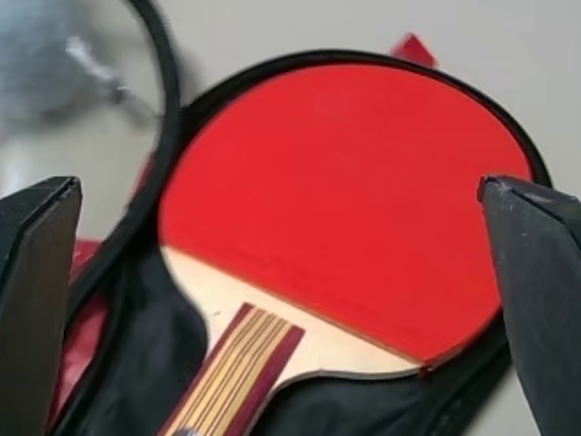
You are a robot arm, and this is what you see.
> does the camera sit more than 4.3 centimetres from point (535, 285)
yes
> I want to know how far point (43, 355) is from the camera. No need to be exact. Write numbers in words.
ten centimetres
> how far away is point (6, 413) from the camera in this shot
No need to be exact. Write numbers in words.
nine centimetres
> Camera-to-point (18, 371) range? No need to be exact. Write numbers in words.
nine centimetres
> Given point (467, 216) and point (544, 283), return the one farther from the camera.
point (467, 216)
